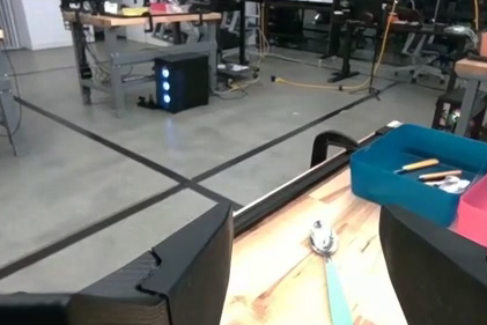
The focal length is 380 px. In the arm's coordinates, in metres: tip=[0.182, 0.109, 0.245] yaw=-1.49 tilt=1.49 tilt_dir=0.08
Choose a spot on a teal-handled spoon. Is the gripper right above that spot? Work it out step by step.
Teal-handled spoon: at (323, 239)
Where the gripper would land: below the image
Offset right in the image ≈ 0.071 m
Offset up in the image ≈ 0.319 m
Image right, in the arm's axes = (cos(yaw), sin(yaw)) = (cos(-1.49), sin(-1.49)) = (0.081, -0.997)
Image up, in the arm's axes = (-sin(yaw), cos(yaw)) = (0.997, 0.081)
Move = offset right × image right + offset up × image up = 0.071 × (0.081, -0.997) + 0.319 × (0.997, 0.081) = (0.324, -0.045) m
New position = tip + move = (0.182, 0.109) + (0.324, -0.045) = (0.506, 0.064) m
Length of the move = √(0.324² + (-0.045)²) = 0.327 m
Lined up (within 0.02 m)? 0.327 ≥ 0.02, so no
